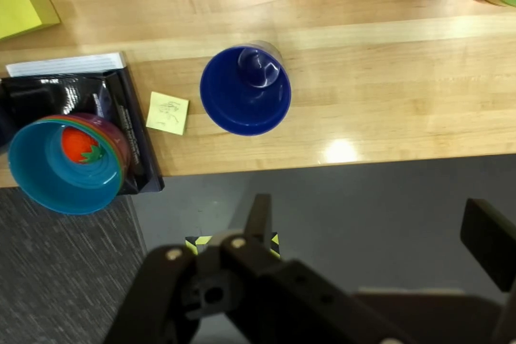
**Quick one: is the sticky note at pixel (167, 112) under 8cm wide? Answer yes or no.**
yes

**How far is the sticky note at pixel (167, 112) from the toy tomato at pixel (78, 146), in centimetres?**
12.9cm

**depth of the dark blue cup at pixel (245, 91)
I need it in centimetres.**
45.5cm

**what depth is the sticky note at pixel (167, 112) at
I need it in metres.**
0.493m

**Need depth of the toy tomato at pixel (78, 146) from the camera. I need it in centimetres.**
39.4cm

